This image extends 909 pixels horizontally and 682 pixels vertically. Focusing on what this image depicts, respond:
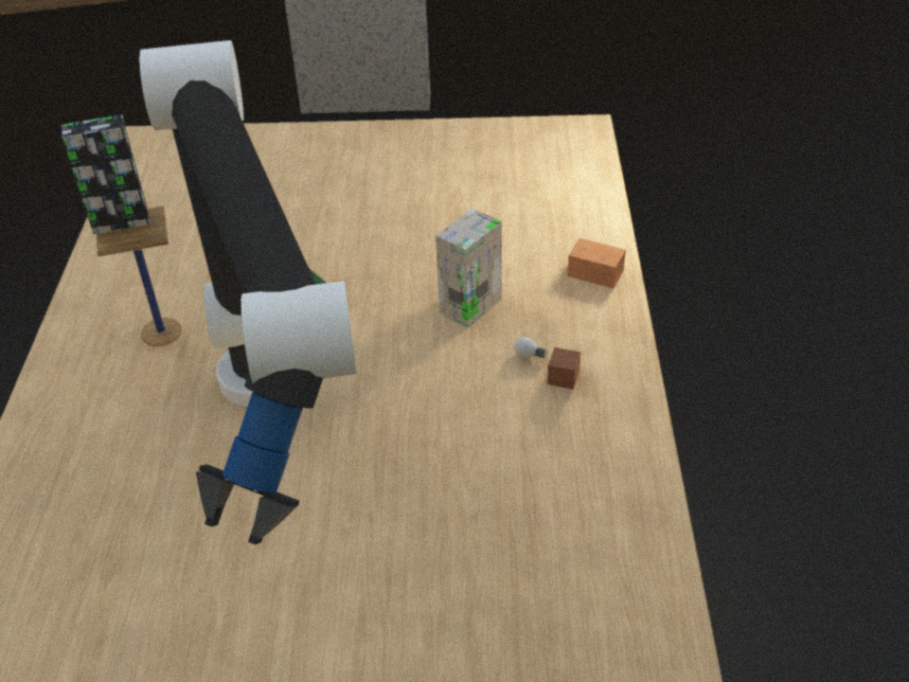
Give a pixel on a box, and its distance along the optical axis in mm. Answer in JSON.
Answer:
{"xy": [469, 267], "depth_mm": 1721}

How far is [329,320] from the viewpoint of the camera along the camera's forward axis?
3.577ft

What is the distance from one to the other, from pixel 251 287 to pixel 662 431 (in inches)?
29.20

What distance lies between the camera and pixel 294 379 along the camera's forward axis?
1.101 meters

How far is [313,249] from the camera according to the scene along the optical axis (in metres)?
1.976

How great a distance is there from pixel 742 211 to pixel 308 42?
1.466 m

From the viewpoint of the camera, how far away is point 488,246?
1741 mm

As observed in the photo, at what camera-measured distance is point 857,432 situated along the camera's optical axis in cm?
249.3

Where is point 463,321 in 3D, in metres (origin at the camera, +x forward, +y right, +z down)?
(1.800, 0.015, -0.033)

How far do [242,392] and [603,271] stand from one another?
648mm

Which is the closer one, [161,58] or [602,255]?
[161,58]

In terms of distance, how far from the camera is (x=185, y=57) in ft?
4.219

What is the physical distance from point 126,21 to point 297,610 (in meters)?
3.359

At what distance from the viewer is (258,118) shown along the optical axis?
360.0 cm

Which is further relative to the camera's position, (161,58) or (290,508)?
(161,58)

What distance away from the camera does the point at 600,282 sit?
187.2 centimetres

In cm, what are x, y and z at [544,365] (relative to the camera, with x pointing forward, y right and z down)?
(173.4, 14.6, 3.9)

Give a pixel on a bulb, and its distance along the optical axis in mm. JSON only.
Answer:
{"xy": [528, 349], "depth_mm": 1724}
